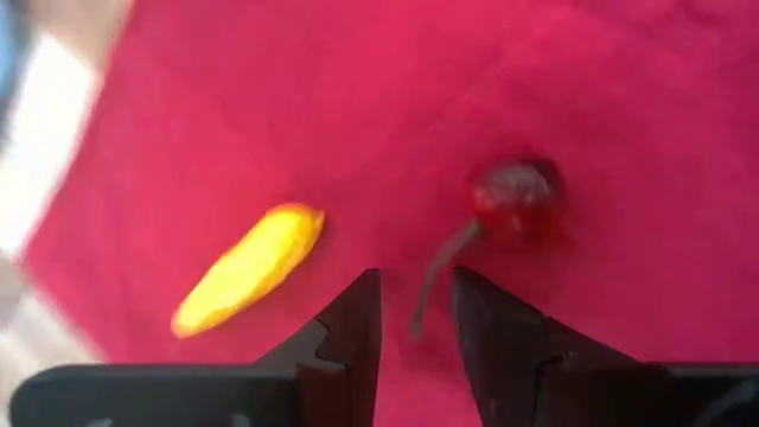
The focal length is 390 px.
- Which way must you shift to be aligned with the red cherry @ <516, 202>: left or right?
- right
